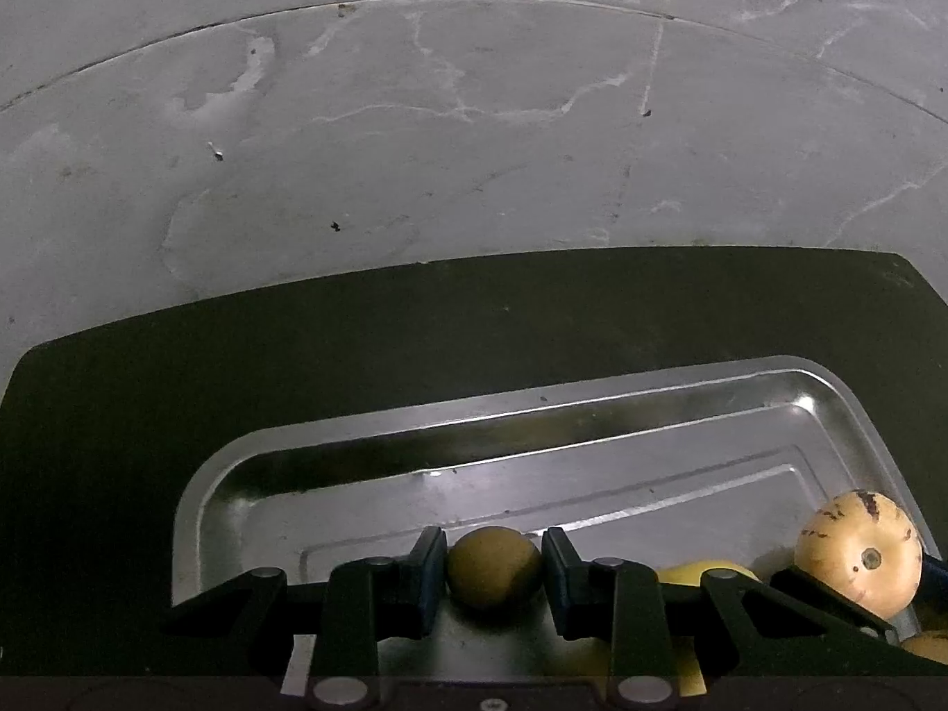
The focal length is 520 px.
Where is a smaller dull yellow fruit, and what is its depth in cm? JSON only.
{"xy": [493, 569], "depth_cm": 14.0}
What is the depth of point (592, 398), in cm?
19.9
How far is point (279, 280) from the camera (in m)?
0.24
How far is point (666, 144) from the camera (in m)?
0.24
